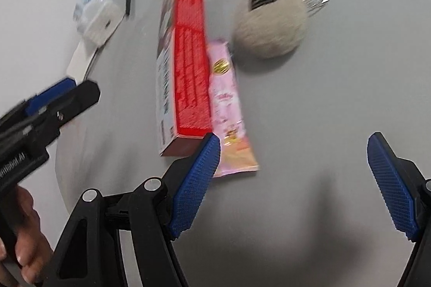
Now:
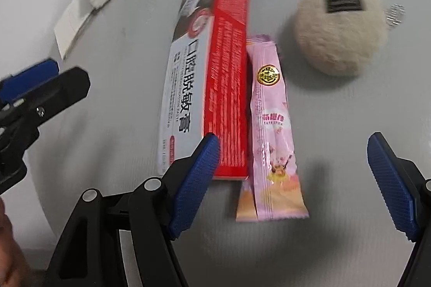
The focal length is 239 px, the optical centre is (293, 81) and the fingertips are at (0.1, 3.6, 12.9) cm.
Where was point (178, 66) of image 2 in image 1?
[160, 74]
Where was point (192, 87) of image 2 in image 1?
[168, 84]
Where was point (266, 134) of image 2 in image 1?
[220, 109]
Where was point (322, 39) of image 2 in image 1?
[248, 31]
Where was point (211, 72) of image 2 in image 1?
[177, 69]
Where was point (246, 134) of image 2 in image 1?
[208, 110]
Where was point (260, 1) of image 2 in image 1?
[218, 13]
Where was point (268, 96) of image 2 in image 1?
[221, 82]
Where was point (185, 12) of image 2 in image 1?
[161, 34]
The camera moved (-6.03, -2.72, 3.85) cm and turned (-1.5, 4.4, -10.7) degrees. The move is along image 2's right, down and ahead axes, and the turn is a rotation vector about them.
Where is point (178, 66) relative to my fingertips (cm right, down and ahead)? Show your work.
Same point in image 1: (160, 74)
Lens distortion: too large to triangulate
Depth ≈ 15.5 cm
Right of the camera ≈ -8.2 cm
Down from the camera ≈ -1.0 cm
Offset = (right, down, depth) − fingertips = (-8.2, -1.0, 15.5) − (0.1, 3.6, 12.9) = (-8.3, -4.6, 2.6) cm
Is that point where the fingertips would close? no
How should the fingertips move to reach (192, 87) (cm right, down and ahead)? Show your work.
Same point in image 1: (168, 84)
Lens distortion: too large to triangulate
Depth ≈ 13.7 cm
Right of the camera ≈ -6.2 cm
Down from the camera ≈ 0.4 cm
Offset = (right, down, depth) − fingertips = (-6.2, 0.4, 13.7) − (0.1, 3.6, 12.9) = (-6.3, -3.2, 0.8) cm
Is that point where the fingertips would close? no
